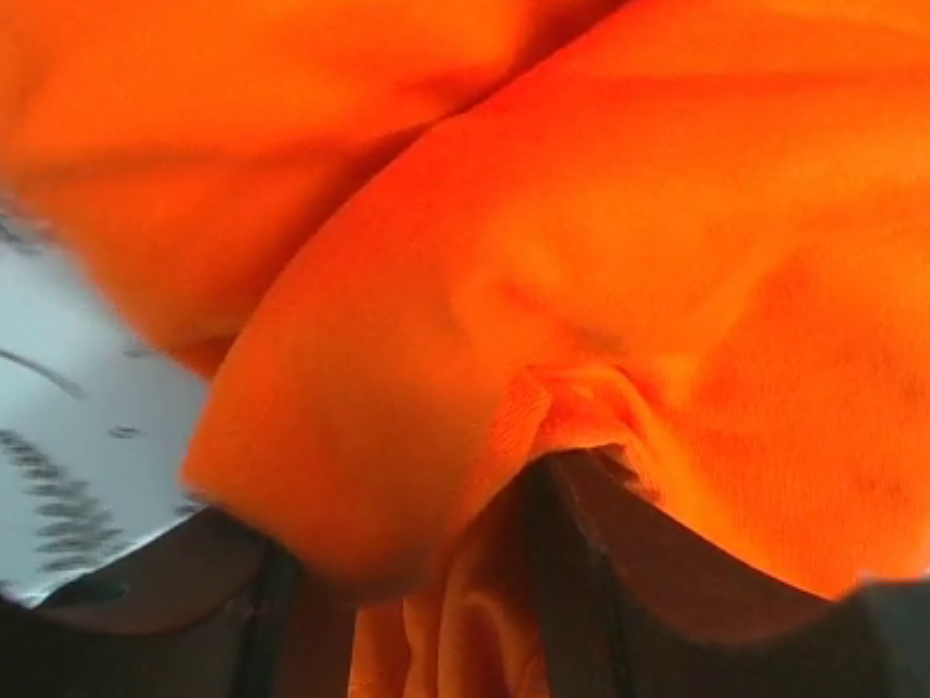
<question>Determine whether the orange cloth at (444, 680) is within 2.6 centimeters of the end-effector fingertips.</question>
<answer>No.</answer>
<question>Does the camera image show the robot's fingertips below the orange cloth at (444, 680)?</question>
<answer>No.</answer>
